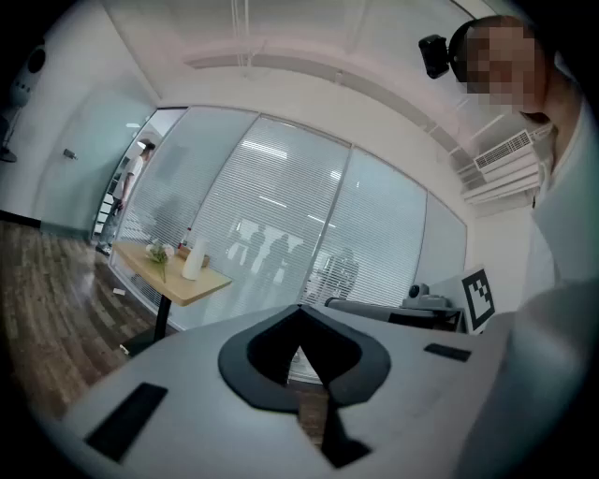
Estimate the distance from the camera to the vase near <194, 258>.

654mm.

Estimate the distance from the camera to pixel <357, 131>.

1294mm.

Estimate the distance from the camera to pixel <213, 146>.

1173mm.

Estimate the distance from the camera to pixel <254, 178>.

1178mm.

